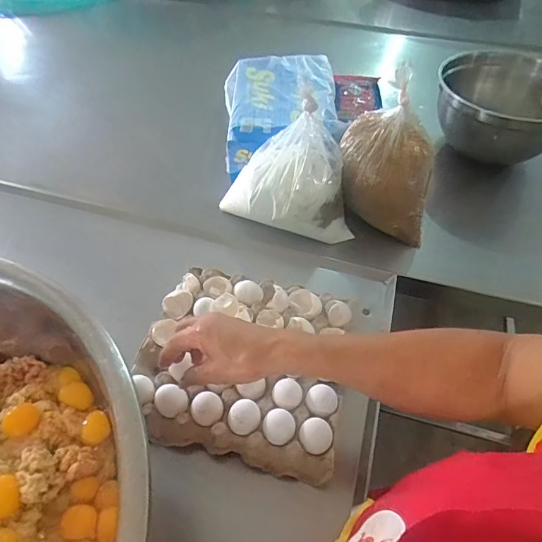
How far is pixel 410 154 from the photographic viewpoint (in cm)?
76.1

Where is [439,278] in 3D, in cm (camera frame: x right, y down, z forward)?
(31.9, 1.4, 78.8)

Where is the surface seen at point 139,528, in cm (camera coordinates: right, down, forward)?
(-10.6, 20.8, 33.7)

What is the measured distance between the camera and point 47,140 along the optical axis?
99.1 centimetres

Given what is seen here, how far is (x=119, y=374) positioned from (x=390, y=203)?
0.57 m

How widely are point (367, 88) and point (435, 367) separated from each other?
0.93 m

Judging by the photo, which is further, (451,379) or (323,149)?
(323,149)

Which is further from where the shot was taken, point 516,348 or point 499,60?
point 499,60

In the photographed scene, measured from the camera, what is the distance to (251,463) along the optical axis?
53.1cm

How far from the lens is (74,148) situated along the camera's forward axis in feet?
3.11

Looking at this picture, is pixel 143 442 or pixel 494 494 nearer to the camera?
pixel 494 494

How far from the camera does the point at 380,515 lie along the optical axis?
1.108 ft

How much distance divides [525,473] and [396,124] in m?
0.65

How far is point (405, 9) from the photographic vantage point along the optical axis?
1530 mm

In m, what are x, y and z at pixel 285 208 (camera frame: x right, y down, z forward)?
(0.027, -0.113, 0.758)

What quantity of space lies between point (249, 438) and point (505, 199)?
0.89 metres

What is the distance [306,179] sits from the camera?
74.0cm

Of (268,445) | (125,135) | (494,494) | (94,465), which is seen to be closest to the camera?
(494,494)

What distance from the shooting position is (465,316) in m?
0.79

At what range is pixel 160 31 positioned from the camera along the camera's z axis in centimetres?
147.5

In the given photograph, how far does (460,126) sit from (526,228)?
0.38m

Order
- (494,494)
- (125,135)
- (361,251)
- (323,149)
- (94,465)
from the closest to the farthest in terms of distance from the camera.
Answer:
(494,494) < (94,465) < (323,149) < (361,251) < (125,135)

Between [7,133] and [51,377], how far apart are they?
0.80 meters
